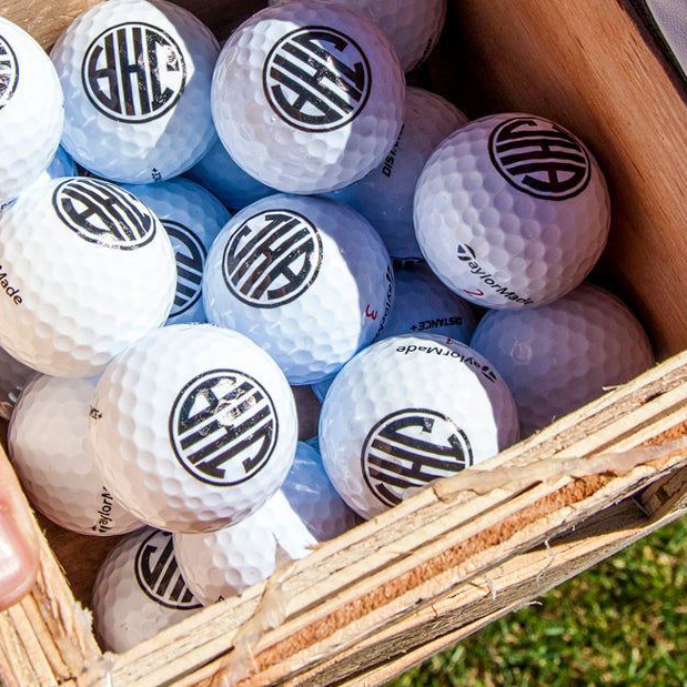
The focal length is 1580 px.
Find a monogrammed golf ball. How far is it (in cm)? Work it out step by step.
Position in the image: (194, 426)
Edges: (128, 508), (255, 346)
Size in the image = sqrt((255 - 128)^2 + (508 - 346)^2) = 206 px
Physical size ≈ 4.3 cm
Distance = focal length * physical size / size in the image = 1580 * 4.3 / 206 = 33.0 cm
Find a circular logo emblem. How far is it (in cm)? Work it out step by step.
Position in the image: (412, 452)
Edges: (363, 472), (463, 433)
Size in the image = sqrt((463 - 363)^2 + (472 - 433)^2) = 107 px
Physical size ≈ 2.3 cm
Distance = focal length * physical size / size in the image = 1580 * 2.3 / 107 = 34.0 cm
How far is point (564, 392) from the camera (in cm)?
35.9
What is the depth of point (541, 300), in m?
0.360
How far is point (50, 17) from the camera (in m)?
0.393
